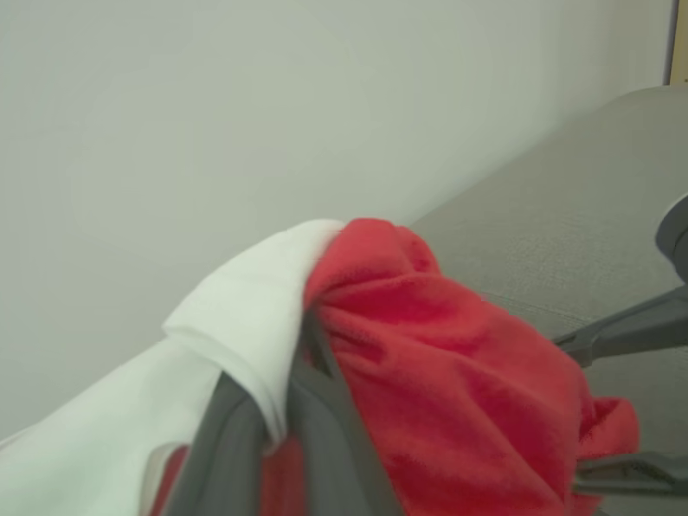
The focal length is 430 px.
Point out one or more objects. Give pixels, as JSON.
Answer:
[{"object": "cloth", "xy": [443, 370]}]

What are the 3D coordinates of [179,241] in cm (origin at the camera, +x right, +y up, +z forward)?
(-20.8, 2.0, 52.3)

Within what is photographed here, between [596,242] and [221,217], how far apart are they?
0.45m

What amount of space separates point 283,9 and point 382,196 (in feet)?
1.10

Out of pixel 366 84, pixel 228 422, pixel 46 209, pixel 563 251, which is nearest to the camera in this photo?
pixel 228 422

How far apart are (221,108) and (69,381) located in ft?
1.25

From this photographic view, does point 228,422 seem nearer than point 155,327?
Yes

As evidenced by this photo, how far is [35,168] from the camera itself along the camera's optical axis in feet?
1.30

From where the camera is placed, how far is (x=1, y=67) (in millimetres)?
352

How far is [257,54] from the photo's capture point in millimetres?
529

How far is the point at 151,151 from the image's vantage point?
0.47m

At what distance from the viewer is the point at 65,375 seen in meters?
0.46

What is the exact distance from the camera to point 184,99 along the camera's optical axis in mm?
481

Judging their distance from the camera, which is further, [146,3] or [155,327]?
[155,327]

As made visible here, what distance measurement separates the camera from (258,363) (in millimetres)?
74

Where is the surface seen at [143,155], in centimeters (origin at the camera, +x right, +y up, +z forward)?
(-23.1, 11.9, 46.7)

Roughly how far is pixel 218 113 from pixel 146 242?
0.18 m

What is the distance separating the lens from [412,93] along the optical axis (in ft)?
2.41
